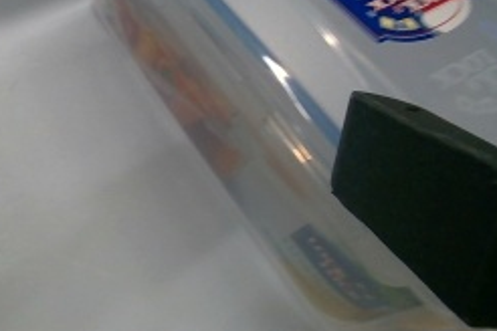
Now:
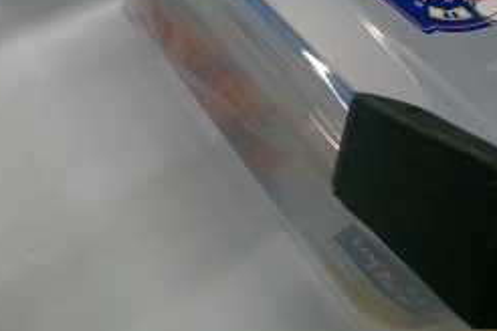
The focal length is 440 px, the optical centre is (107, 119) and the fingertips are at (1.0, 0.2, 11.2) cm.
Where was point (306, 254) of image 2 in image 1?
[265, 252]
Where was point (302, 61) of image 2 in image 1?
[263, 66]
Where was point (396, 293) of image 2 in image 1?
[347, 289]
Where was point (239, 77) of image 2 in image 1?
[203, 80]
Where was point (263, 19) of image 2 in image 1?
[227, 24]
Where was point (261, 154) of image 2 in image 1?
[223, 155]
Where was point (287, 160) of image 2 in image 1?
[248, 161]
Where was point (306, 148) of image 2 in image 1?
[265, 150]
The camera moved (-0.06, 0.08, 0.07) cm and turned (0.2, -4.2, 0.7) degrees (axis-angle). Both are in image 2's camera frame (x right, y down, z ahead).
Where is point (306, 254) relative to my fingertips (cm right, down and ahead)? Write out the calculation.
In image 1: (265, 252)
Lens distortion: small
With the camera's turn undone = (265, 252) rotated by (-0.2, 4.2, -0.7) degrees = (304, 255)
Parallax in x = 304 - 306 = -2 px, too small to triangulate
Depth by eye ~ 15.9 cm
Right of the camera = (x - centre x) * depth / focal length = (306 - 107) * 15.9 / 440 = 7.2 cm
Down from the camera = (y - centre y) * depth / focal length = (254 - 119) * 15.9 / 440 = 4.9 cm
Offset = (right, down, depth) - fingertips = (7.2, 4.9, 15.9) - (1.0, 0.2, 11.2) = (6.2, 4.7, 4.7) cm
Is that point where the fingertips would close? no
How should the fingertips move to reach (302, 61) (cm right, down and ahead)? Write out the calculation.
In image 1: (263, 66)
Lens distortion: small
With the camera's turn undone = (263, 66) rotated by (-0.2, 4.2, -0.7) degrees = (300, 64)
Parallax in y = 64 - 61 = 3 px, too small to triangulate
Depth by eye ~ 12.3 cm
Right of the camera = (x - centre x) * depth / focal length = (302 - 107) * 12.3 / 440 = 5.5 cm
Down from the camera = (y - centre y) * depth / focal length = (61 - 119) * 12.3 / 440 = -1.6 cm
Offset = (right, down, depth) - fingertips = (5.5, -1.6, 12.3) - (1.0, 0.2, 11.2) = (4.5, -1.8, 1.1) cm
Is that point where the fingertips would close? no
